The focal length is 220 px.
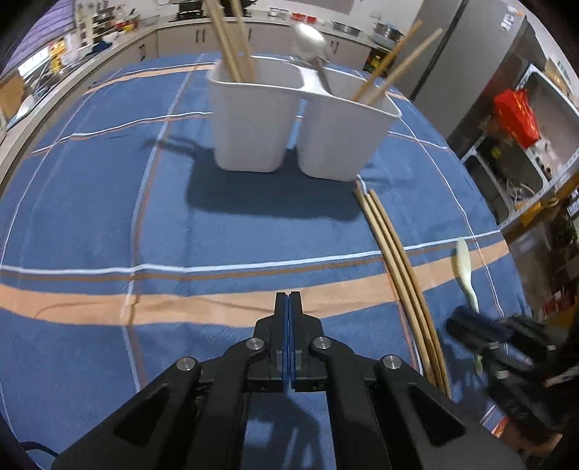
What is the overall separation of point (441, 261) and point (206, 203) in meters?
0.245

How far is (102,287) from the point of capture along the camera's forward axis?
0.405 ft

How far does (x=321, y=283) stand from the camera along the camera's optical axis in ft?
0.544

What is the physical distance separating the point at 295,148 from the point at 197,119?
5.06 inches

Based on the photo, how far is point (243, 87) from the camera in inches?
4.62

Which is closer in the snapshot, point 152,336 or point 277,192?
point 152,336

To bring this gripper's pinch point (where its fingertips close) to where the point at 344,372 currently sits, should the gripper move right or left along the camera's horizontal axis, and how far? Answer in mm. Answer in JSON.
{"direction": "right", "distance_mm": 18}

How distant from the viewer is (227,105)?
13.2 cm

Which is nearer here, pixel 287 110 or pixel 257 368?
pixel 257 368

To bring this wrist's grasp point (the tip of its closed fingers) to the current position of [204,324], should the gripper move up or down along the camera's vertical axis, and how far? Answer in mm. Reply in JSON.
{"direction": "down", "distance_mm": 21}

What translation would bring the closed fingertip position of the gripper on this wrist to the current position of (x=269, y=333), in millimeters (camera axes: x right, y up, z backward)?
(-8, -5, 41)

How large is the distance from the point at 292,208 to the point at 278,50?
195.1cm

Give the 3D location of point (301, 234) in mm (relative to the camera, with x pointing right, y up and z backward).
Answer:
(11, 6, -182)

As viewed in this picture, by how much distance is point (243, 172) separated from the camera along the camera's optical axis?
7.86 inches

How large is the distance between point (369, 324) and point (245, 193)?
0.494ft

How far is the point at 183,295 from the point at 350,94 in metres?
0.226

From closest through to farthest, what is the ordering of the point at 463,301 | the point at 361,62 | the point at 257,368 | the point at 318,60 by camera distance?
the point at 257,368, the point at 318,60, the point at 463,301, the point at 361,62

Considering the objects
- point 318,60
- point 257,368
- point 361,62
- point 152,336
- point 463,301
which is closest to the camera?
point 257,368

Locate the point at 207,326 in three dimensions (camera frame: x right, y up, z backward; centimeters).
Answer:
(-5.4, -5.7, -13.4)

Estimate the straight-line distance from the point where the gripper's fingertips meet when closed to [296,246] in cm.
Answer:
5.5

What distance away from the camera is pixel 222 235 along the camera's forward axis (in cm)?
16.6

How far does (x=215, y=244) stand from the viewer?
162 mm

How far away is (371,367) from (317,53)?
0.756ft

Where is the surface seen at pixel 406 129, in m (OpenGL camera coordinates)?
(0.219, 0.207, -0.333)

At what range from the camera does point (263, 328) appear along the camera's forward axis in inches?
3.68

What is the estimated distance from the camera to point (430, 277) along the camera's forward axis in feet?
0.623

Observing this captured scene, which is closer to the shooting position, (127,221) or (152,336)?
(152,336)
